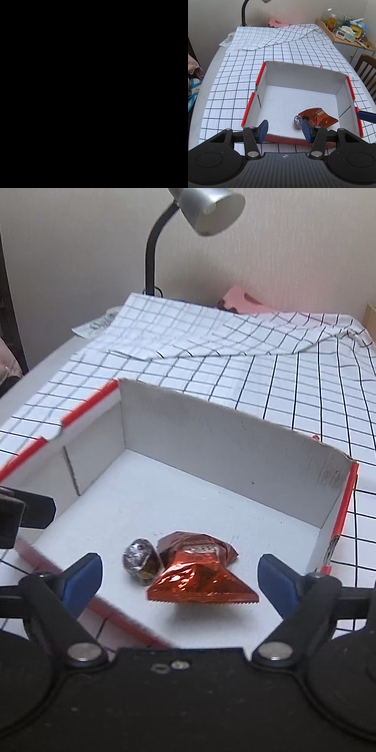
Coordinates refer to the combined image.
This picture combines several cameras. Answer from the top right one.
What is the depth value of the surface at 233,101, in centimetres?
35.8cm
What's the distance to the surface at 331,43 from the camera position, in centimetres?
66.1cm
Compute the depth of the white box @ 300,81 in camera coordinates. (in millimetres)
370mm
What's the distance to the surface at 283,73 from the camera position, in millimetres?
354mm
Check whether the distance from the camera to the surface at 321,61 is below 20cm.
Nope
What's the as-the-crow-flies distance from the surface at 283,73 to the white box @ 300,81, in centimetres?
6.6cm
